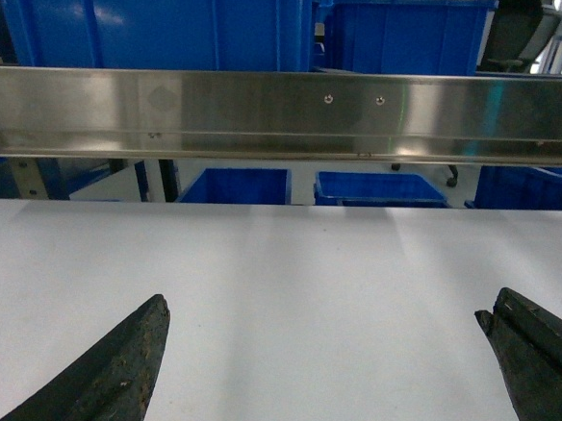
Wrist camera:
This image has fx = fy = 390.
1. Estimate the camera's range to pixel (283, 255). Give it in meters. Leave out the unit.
0.452
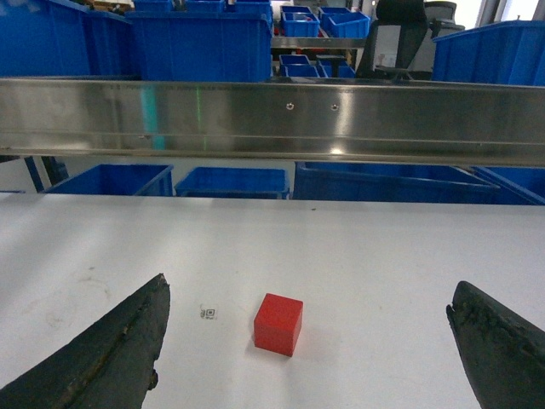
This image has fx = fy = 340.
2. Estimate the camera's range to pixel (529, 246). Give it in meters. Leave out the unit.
0.452
